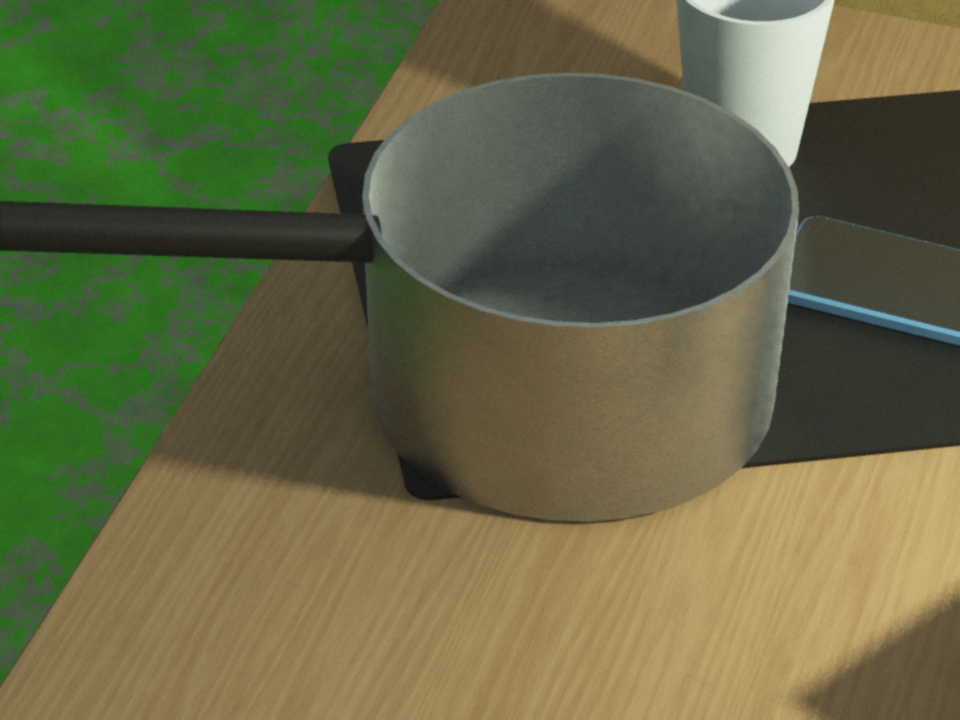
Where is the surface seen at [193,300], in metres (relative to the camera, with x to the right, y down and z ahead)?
(-0.243, -0.051, 2.665)

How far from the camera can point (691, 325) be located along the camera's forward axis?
1376mm

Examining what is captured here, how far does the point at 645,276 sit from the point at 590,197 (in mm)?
51

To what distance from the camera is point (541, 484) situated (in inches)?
56.01

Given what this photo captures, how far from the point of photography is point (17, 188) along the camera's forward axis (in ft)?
9.152

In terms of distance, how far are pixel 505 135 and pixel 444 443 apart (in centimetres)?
17.8

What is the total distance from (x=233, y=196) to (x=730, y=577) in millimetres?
1434

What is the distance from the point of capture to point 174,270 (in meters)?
2.698

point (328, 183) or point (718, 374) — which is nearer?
point (718, 374)

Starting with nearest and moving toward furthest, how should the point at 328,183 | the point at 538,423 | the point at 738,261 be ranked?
the point at 538,423, the point at 738,261, the point at 328,183

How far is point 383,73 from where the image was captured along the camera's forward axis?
9.653 ft

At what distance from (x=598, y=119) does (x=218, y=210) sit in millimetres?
221

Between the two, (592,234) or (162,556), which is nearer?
(162,556)

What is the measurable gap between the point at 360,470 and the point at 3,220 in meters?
0.212

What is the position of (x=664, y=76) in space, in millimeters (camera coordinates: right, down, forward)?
(102, -156, 1729)

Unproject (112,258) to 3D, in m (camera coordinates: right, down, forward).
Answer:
(-0.317, -0.088, 2.710)

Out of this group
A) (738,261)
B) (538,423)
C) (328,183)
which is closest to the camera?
(538,423)

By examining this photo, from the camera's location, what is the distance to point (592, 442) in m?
1.404

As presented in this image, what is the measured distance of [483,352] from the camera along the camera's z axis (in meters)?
1.384

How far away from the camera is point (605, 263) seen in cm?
157.9

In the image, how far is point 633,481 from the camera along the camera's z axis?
4.671 feet

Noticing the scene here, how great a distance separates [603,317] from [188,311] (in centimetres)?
114.8

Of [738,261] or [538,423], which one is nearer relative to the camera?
[538,423]
